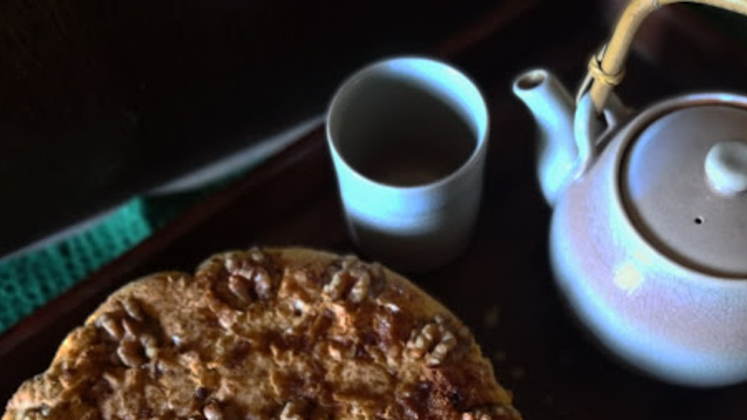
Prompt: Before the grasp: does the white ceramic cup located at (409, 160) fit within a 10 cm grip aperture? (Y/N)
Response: Y.

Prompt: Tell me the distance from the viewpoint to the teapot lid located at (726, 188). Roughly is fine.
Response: Approximately 50 cm.

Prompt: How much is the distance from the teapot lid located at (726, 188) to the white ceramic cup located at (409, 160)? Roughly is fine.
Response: Approximately 17 cm.

